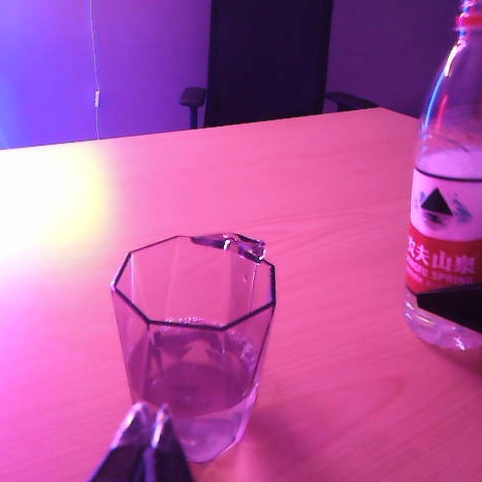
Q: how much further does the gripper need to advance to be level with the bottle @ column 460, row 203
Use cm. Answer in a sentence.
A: In the gripper's forward direction, the gap from the tips to the bottle @ column 460, row 203 measures 18.2 centimeters.
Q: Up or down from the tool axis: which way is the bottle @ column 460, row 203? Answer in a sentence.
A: For pointing at the bottle @ column 460, row 203, the required vertical shift in the end effector's frame is down.
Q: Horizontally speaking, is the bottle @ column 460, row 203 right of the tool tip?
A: yes
